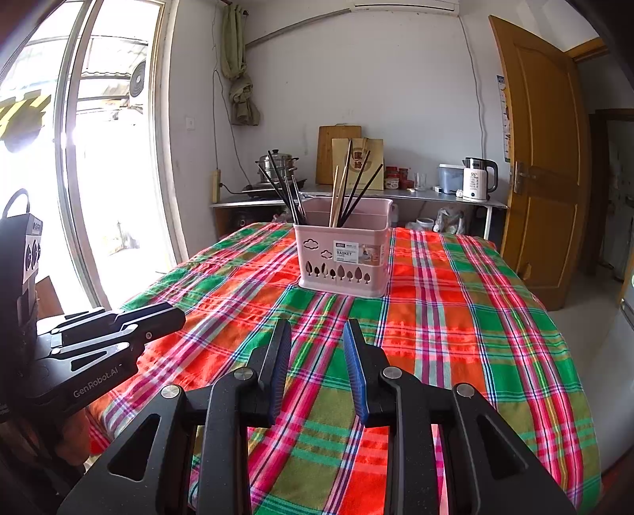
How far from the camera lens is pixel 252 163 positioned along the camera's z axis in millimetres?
1838

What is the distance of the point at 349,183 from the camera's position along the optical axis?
143.5cm

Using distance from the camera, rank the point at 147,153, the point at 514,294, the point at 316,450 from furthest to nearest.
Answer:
the point at 147,153 > the point at 514,294 > the point at 316,450

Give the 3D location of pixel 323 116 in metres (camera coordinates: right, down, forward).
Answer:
(0.062, -1.095, 1.551)

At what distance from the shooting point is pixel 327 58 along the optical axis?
1.325 m

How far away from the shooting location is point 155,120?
3.430 feet

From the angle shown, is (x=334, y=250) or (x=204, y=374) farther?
(x=334, y=250)

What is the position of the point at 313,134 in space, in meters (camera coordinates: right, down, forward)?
(-0.011, -0.974, 1.629)

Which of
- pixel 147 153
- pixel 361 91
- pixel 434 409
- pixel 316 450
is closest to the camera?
pixel 434 409

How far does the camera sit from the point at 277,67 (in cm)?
143.9

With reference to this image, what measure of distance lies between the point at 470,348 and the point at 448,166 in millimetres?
1361

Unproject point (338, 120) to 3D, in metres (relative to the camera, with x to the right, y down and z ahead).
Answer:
(0.167, -1.050, 1.535)

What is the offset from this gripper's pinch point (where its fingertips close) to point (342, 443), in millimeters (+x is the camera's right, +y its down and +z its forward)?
(22, 116, 39)

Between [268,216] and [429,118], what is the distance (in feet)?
4.383

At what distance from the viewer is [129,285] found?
79.58 inches

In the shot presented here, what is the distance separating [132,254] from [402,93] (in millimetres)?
3778

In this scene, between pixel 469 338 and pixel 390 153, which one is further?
pixel 390 153

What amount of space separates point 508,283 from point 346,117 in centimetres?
159.1

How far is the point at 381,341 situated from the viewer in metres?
0.284

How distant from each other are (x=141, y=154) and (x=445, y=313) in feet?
5.891

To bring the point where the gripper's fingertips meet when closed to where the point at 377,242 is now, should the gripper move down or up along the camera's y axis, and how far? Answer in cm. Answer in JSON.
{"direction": "up", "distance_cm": 7.0}

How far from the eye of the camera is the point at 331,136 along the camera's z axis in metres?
1.569

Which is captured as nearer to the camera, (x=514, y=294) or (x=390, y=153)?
(x=514, y=294)

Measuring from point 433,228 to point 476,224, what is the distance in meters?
0.323

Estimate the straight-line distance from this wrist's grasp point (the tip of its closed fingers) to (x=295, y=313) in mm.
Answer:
226

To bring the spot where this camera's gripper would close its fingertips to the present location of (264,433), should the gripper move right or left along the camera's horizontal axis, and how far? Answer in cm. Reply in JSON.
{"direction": "left", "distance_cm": 4.7}

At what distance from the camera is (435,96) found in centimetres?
123.2
